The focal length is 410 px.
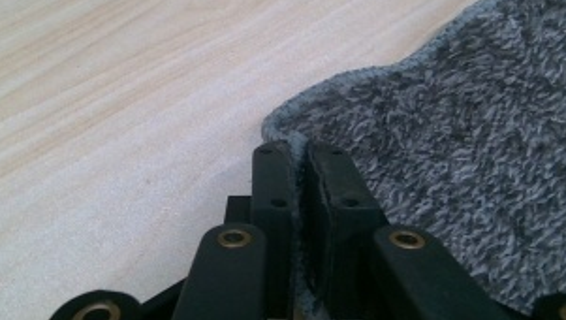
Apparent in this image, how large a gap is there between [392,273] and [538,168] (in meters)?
0.06

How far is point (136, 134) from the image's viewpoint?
0.400ft

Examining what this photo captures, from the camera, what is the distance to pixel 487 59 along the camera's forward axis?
0.12 metres

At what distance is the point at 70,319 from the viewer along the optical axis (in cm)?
5.8

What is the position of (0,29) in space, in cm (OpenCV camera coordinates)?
(-9.8, -4.5, 13.5)

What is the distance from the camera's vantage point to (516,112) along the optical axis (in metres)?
0.11

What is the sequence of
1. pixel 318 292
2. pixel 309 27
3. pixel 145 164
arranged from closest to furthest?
pixel 318 292 → pixel 145 164 → pixel 309 27

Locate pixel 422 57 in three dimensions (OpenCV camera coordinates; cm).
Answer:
(4.2, -3.1, 12.6)

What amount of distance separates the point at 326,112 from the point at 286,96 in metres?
0.02

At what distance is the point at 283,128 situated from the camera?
0.11 meters

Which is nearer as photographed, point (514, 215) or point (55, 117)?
point (514, 215)

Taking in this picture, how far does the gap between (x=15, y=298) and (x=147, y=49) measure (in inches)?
3.28

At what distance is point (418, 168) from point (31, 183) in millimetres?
107

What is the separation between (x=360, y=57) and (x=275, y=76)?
0.03 meters

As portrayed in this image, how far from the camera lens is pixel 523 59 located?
12.5 centimetres

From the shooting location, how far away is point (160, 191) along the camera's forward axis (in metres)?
0.12

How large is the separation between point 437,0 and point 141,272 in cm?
13.6

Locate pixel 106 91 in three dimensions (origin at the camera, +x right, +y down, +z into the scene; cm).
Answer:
(-5.7, -2.2, 12.8)

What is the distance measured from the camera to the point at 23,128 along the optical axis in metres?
0.12

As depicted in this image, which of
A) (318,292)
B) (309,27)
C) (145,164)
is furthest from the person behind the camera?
(309,27)

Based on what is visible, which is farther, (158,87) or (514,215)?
(158,87)

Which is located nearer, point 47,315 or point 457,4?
point 47,315

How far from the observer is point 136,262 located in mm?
107
